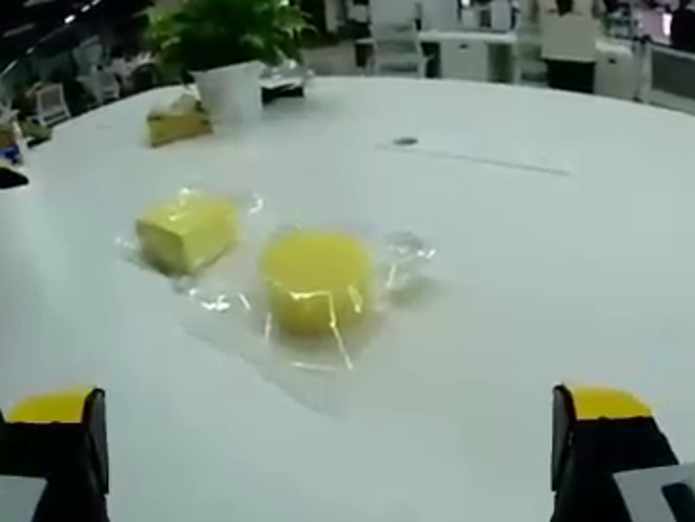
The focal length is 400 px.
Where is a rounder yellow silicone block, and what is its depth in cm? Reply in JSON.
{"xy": [317, 275], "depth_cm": 26.1}
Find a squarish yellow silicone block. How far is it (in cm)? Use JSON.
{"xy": [191, 231], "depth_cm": 33.6}
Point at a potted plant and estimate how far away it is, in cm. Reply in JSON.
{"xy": [223, 33], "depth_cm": 73.9}
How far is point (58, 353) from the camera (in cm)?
25.6
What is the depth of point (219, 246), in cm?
36.4
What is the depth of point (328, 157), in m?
0.575
